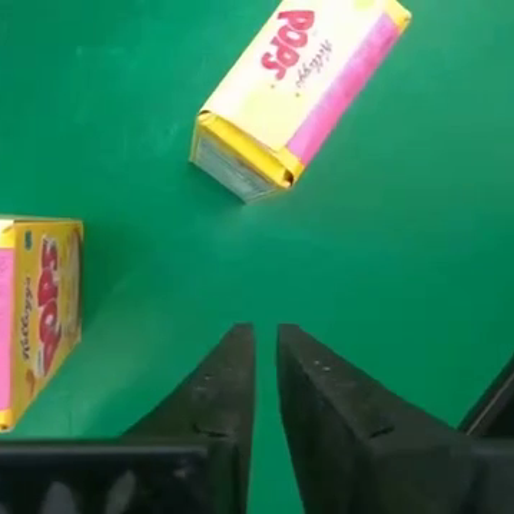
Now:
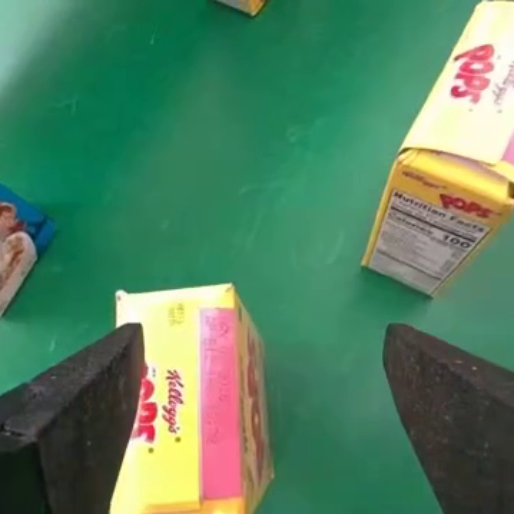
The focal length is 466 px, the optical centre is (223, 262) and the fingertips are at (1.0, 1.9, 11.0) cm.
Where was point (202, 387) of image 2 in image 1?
out of view
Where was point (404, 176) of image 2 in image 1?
[205, 132]
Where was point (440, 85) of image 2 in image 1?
[257, 42]
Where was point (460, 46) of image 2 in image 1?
[286, 3]
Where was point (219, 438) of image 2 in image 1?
out of view
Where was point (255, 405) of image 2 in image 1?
[50, 307]
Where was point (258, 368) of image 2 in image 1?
[64, 263]
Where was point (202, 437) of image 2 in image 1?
out of view
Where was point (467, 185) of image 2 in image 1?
[252, 160]
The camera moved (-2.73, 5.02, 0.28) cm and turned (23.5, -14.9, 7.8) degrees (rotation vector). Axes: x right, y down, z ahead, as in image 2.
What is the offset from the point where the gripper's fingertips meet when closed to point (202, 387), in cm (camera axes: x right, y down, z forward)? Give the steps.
Same point in image 1: out of view, so can't triangulate
Depth by eye: about 13.7 cm
Right of the camera = (x - centre x) * depth / focal length = (202 - 223) * 13.7 / 466 = -0.6 cm
Down from the camera = (y - centre y) * depth / focal length = (387 - 262) * 13.7 / 466 = 3.7 cm
Offset = (right, down, depth) - fingertips = (-0.6, 3.7, 13.7) - (1.0, 1.9, 11.0) = (-1.6, 1.8, 2.7) cm
Between the fingers? no
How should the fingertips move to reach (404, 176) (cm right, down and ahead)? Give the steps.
Same point in image 1: (205, 132)
Lens distortion: small
With the camera's turn undone = (205, 132) rotated by (-23.5, 14.9, -7.8) degrees = (324, 322)
Parallax in y = 322 - 176 = 146 px
Pixels from centre = 322 - 262 = 60 px
Depth = (focal length * move down - pixels from centre * move ahead) / parallax = (466 * 5.02 - 60 * 0.28) / 146 = (2339.32 - 16.8) / 146 = 2322.52 / 146 = 15.9 cm
Right of the camera = (x - centre x) * depth / focal length = (404 - 223) * 15.9 / 466 = 6.2 cm
Down from the camera = (y - centre y) * depth / focal length = (176 - 262) * 15.9 / 466 = -2.9 cm
Offset = (right, down, depth) - fingertips = (6.2, -2.9, 15.9) - (1.0, 1.9, 11.0) = (5.2, -4.8, 4.9) cm
Between the fingers? no
